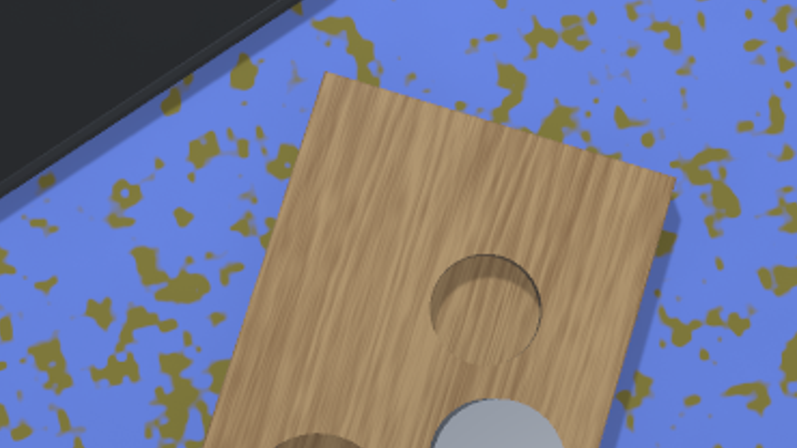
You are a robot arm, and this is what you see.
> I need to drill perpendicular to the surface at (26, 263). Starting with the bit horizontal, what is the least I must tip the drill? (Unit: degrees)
~90°
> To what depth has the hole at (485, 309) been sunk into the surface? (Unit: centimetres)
~0.6 centimeters
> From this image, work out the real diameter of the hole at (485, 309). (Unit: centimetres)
~3.1 centimeters
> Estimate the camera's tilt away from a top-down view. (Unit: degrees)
~8°
